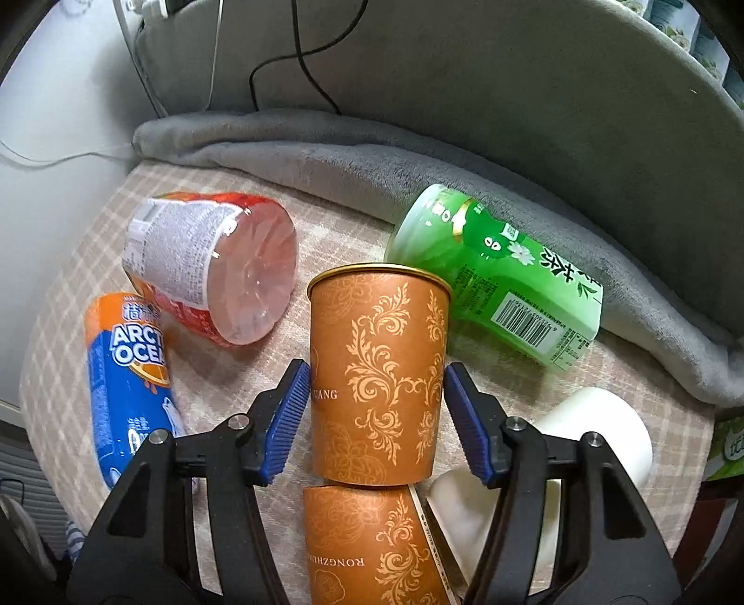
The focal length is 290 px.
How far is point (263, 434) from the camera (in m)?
0.07
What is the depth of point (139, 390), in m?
0.11
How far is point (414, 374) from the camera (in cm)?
10.0
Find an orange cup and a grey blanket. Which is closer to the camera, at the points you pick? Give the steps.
Orange cup: at (378, 320), depth ≈ 10.2 cm
Grey blanket: at (368, 166), depth ≈ 18.1 cm
Comparison: 10.2 < 18.1
Closer to the camera: orange cup
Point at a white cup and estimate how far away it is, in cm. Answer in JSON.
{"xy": [463, 507], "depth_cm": 8.4}
